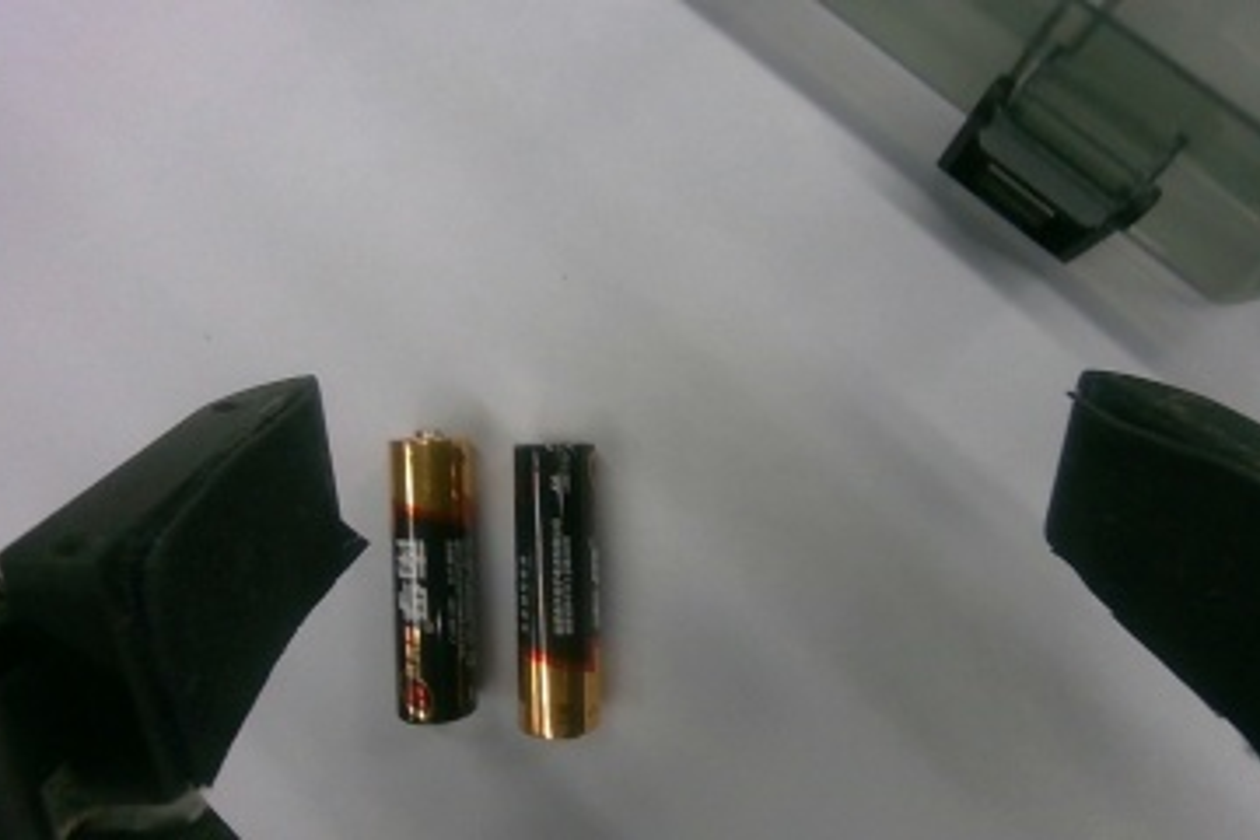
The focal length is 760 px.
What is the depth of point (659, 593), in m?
0.136
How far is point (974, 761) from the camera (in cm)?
12.8
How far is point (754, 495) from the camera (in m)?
0.133
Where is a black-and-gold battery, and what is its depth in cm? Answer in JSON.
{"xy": [432, 460], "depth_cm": 13.0}
